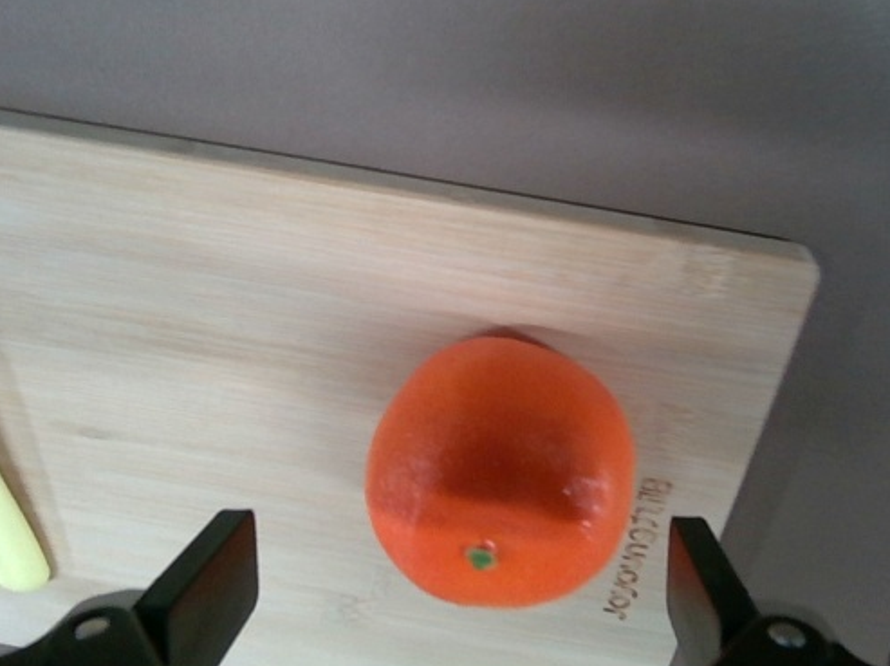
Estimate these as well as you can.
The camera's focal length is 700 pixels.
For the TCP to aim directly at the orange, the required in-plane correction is 0.8 centimeters to the right and 1.6 centimeters up.
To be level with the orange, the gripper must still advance 1.1 centimeters.
